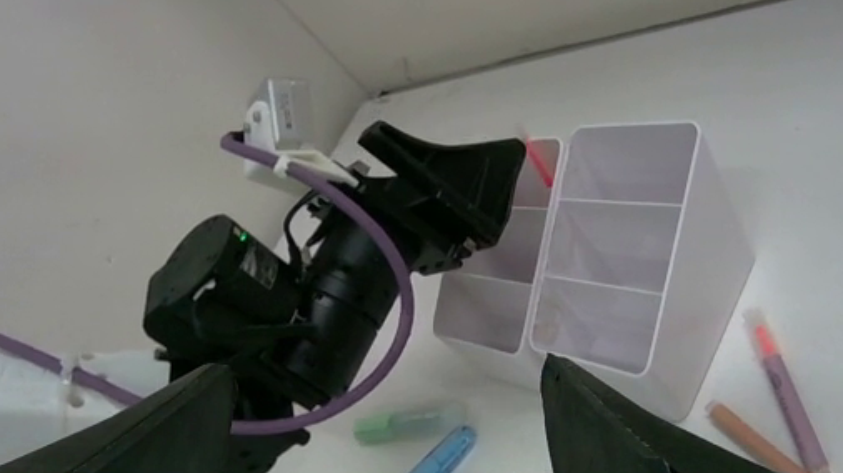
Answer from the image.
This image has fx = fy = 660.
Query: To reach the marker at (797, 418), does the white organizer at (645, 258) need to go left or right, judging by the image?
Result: Right.
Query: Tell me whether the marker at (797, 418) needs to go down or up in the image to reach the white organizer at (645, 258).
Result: Up.
